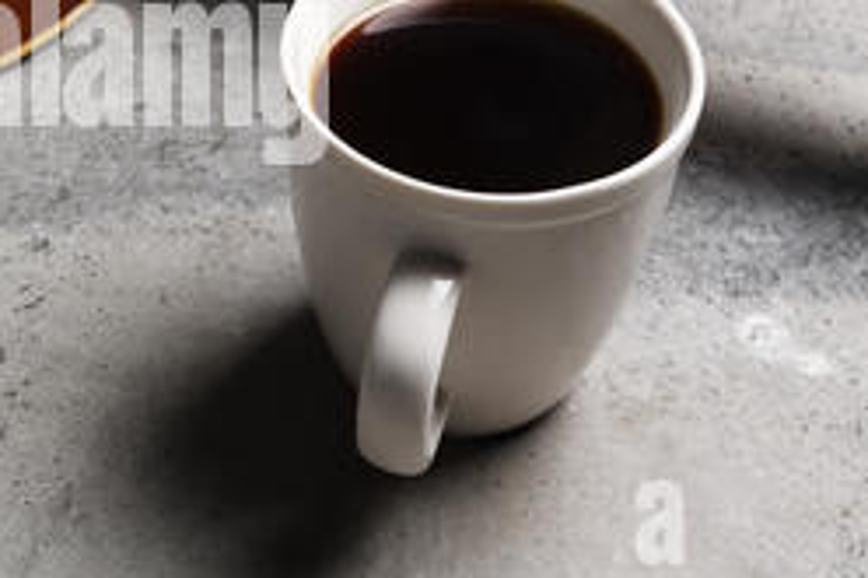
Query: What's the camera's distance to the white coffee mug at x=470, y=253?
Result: Roughly 58.5cm.
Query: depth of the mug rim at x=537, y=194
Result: It's 58.1cm away.
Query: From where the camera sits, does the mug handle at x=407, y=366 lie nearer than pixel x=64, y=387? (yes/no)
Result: Yes.
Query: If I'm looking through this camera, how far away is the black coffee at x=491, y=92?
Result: The black coffee at x=491, y=92 sits about 61.5cm away.
